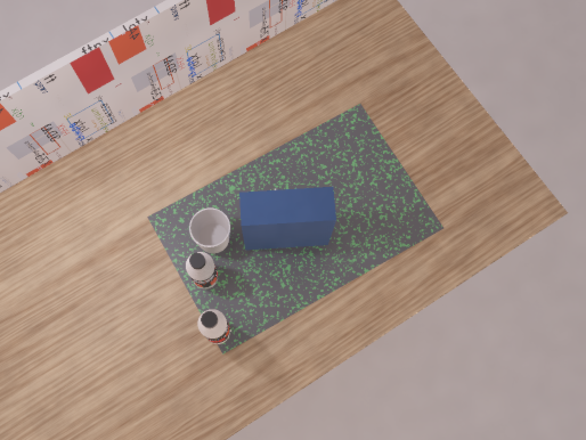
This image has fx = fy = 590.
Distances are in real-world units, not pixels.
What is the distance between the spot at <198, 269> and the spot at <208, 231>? 6.2 inches.
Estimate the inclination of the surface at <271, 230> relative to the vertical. 0°.
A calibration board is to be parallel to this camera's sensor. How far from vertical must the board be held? 72°.
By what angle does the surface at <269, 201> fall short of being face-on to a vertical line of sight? 0°.
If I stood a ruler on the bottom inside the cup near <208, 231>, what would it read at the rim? 2.9 inches.
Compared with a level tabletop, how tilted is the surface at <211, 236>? 0°.
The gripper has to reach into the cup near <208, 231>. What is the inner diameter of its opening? 3.0 inches.
